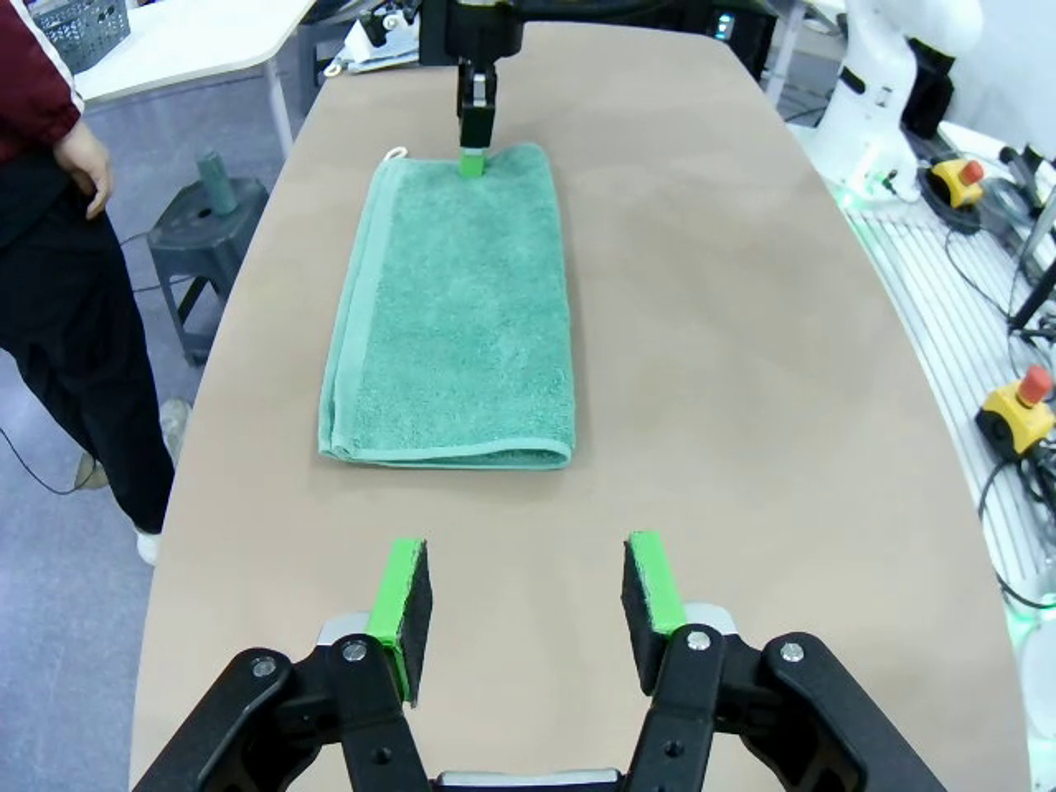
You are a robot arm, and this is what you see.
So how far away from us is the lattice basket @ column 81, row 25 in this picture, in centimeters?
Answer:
Approximately 76.0 centimeters.
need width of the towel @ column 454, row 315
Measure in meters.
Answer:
Approximately 0.180 meters.
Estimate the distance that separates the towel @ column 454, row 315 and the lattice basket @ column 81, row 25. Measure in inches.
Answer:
Approximately 43.9 inches.
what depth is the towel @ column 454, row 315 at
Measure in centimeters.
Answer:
Approximately 44.5 centimeters.
